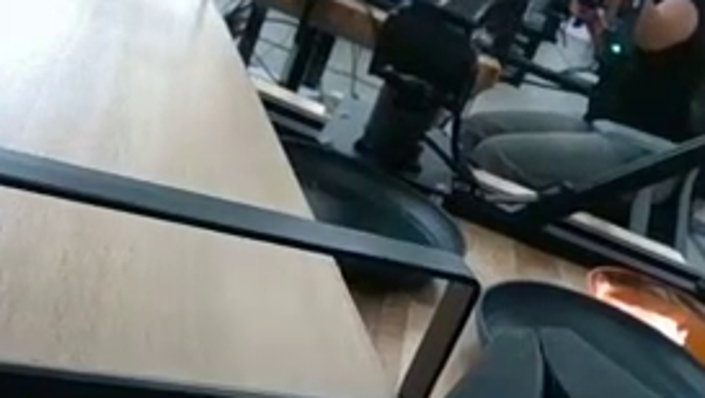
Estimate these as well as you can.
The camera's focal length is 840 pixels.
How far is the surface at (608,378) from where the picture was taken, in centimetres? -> 8.4 cm
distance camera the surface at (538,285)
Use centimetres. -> 62.4 cm
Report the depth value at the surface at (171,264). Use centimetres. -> 20.8 cm
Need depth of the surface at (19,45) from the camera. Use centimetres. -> 31.3 cm
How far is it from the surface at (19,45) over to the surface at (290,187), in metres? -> 0.111 m
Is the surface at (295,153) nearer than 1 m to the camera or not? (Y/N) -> Y
